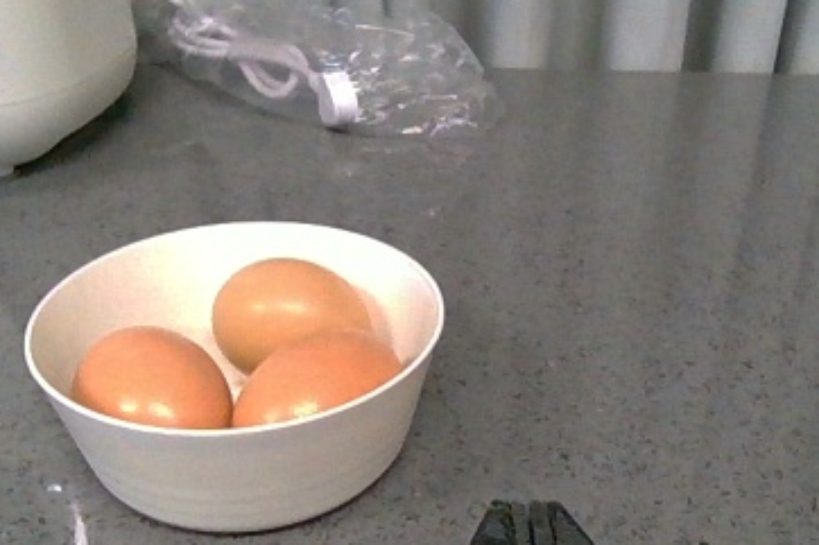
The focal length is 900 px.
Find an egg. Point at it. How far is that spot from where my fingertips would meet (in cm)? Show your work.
Where the fingertips would meet: at (502, 527), depth ~ 10.0 cm
Egg: at (145, 376), depth ~ 24.1 cm
Ahead = object depth - fingertip depth = 24.1 - 10.0 = 14.1 cm
Right of the fingertips ~ -8.4 cm
Down from the fingertips ~ -0.9 cm
Total distance = sqrt(ahead**2 + right**2 + down**2) = sqrt(14.1**2 + (-8.4)**2 + (-0.9)**2) = 16.4 cm
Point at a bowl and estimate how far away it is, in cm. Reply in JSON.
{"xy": [281, 473], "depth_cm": 22.7}
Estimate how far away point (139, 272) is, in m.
0.293
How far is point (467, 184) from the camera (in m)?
0.472
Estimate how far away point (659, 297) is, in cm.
37.0
